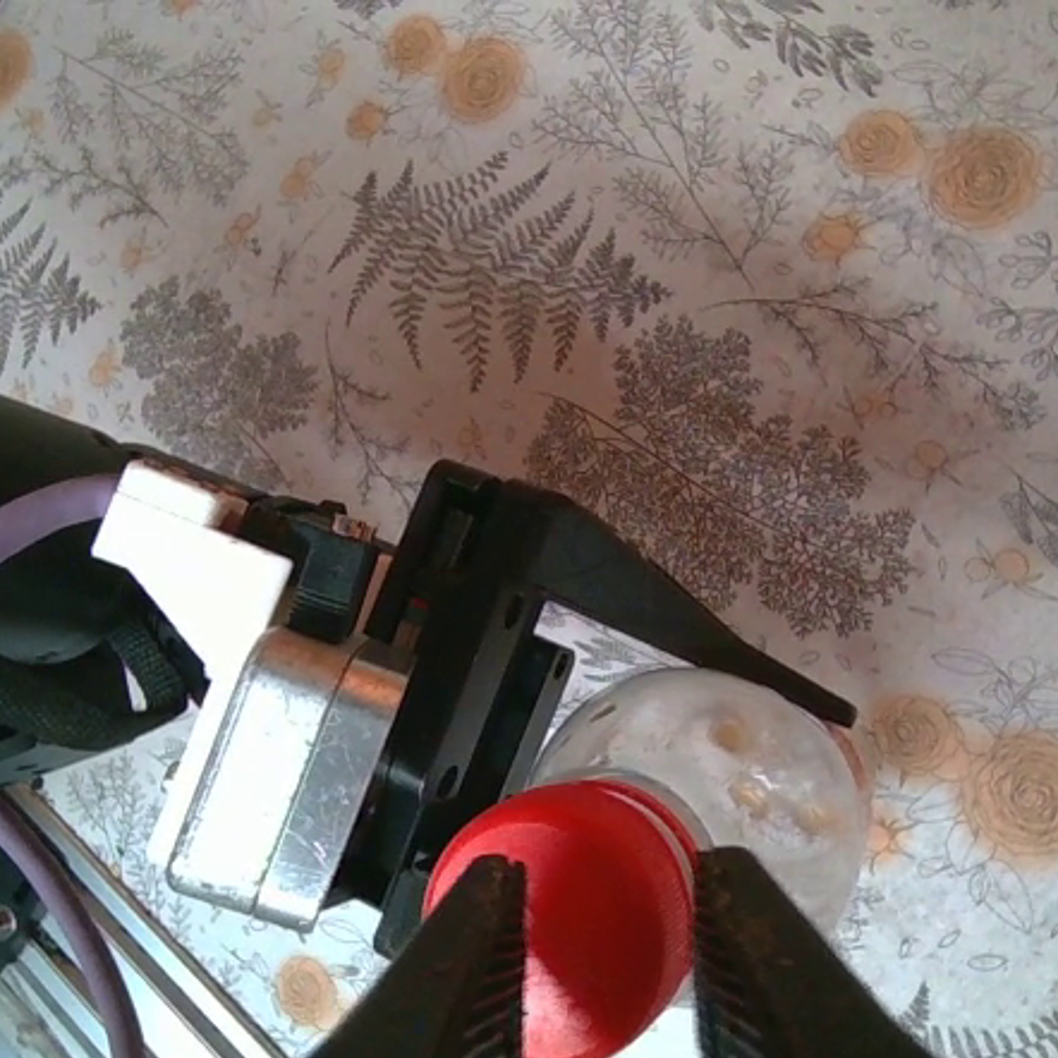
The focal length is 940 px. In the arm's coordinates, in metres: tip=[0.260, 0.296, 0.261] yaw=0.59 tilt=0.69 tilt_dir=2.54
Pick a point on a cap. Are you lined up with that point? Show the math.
Cap: at (563, 932)
Spot straight below the gripper: (634, 880)
Error right in the image ≈ -0.008 m
Error up in the image ≈ -0.005 m
Image right, in the arm's axes = (cos(yaw), sin(yaw)) = (cos(0.59), sin(0.59)) = (0.831, 0.556)
Image up, in the arm's axes = (-sin(yaw), cos(yaw)) = (-0.556, 0.831)
Move = error right × image right + error up × image up = -0.008 × (0.831, 0.556) + (-0.005) × (-0.556, 0.831) = (-0.004, -0.009) m
Target = tip + move = (0.260, 0.296) + (-0.004, -0.009) = (0.256, 0.287) m
Distance to move = √((-0.004)² + (-0.009)²) = 0.010 m
Lined up (within 0.02 m)? 0.010 < 0.02, so yes
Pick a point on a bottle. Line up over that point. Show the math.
Bottle: at (759, 771)
Spot straight below the gripper: (634, 880)
Error right in the image ≈ 0.003 m
Error up in the image ≈ 0.009 m
Image right, in the arm's axes = (cos(yaw), sin(yaw)) = (cos(0.59), sin(0.59)) = (0.831, 0.556)
Image up, in the arm's axes = (-sin(yaw), cos(yaw)) = (-0.556, 0.831)
Move = error right × image right + error up × image up = 0.003 × (0.831, 0.556) + 0.009 × (-0.556, 0.831) = (-0.003, 0.009) m
Target = tip + move = (0.260, 0.296) + (-0.003, 0.009) = (0.257, 0.305) m
Distance to move = √((-0.003)² + 0.009²) = 0.009 m
Lined up already (within 0.02 m)? 0.009 < 0.02, so yes
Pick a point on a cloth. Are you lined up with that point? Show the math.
Cloth: at (827, 288)
Spot straight below the gripper: (634, 880)
Error right in the image ≈ 0.015 m
Error up in the image ≈ 0.180 m
Image right, in the arm's axes = (cos(yaw), sin(yaw)) = (cos(0.59), sin(0.59)) = (0.831, 0.556)
Image up, in the arm's axes = (-sin(yaw), cos(yaw)) = (-0.556, 0.831)
Move = error right × image right + error up × image up = 0.015 × (0.831, 0.556) + 0.180 × (-0.556, 0.831) = (-0.088, 0.158) m
Target = tip + move = (0.260, 0.296) + (-0.088, 0.158) = (0.172, 0.454) m
Distance to move = √((-0.088)² + 0.158²) = 0.181 m
Lined up (within 0.02 m)? 0.181 ≥ 0.02, so no
